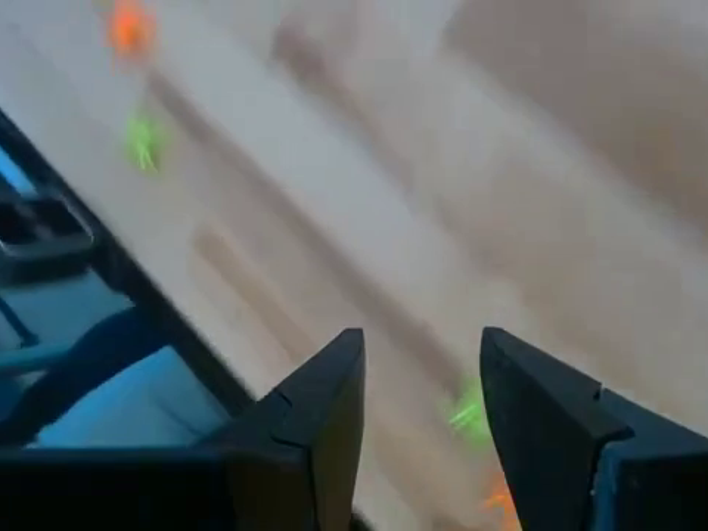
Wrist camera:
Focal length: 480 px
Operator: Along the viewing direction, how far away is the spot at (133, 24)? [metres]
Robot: 0.247 m
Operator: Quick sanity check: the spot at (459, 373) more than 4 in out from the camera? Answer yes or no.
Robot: yes
